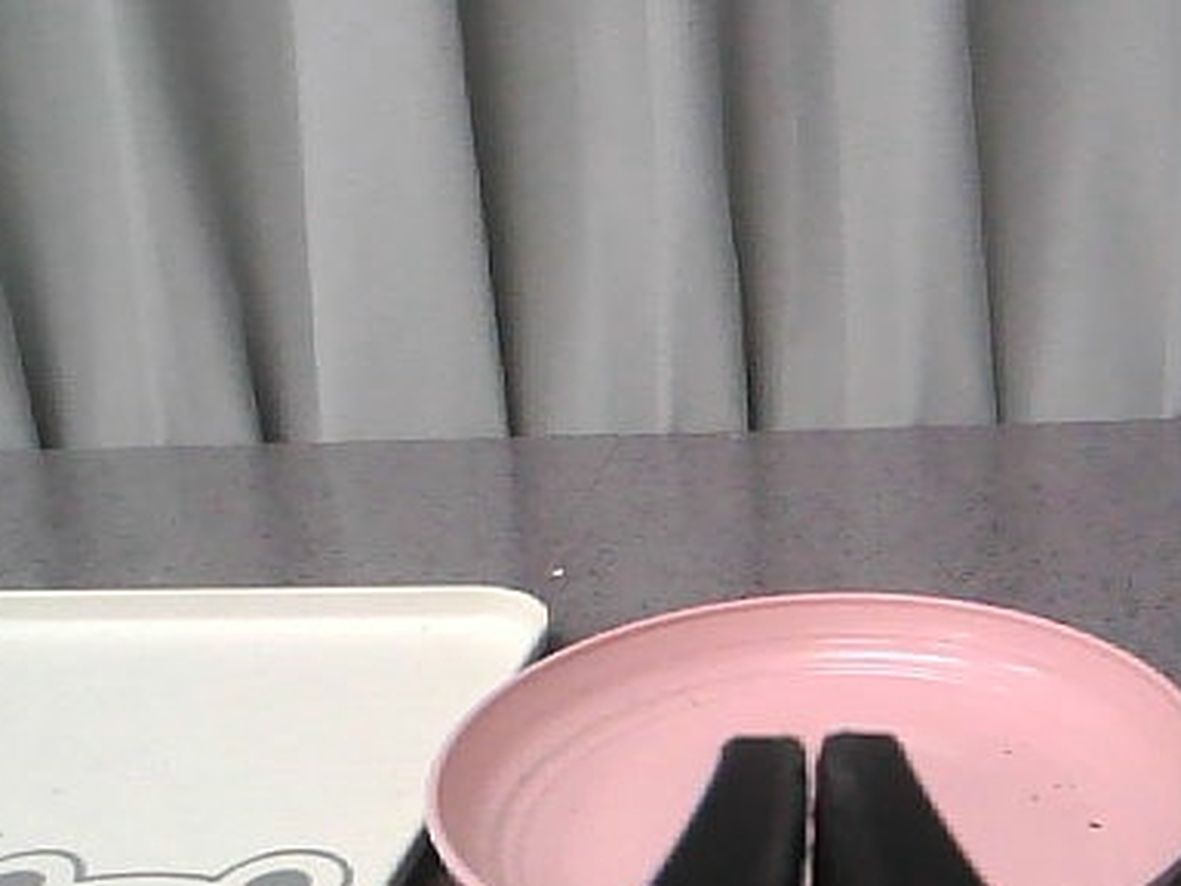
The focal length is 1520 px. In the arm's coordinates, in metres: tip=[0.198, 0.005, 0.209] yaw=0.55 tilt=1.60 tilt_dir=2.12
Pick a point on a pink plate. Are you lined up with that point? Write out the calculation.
Pink plate: at (1065, 758)
Spot straight below the gripper: below the image
Gap right in the image: about 0.067 m
Gap up in the image: about 0.271 m
Image right, in the arm's axes = (cos(yaw), sin(yaw)) = (cos(0.55), sin(0.55)) = (0.853, 0.523)
Image up, in the arm's axes = (-sin(yaw), cos(yaw)) = (-0.523, 0.853)
Move = gap right * image right + gap up * image up = 0.067 * (0.853, 0.523) + 0.271 * (-0.523, 0.853) = (-0.085, 0.266) m
Target = tip + move = (0.198, 0.005) + (-0.085, 0.266) = (0.113, 0.271) m
Distance to move = sqrt((-0.085)^2 + 0.266^2) = 0.279 m
Lined up (within 0.02 m)? 0.279 >= 0.02, so no
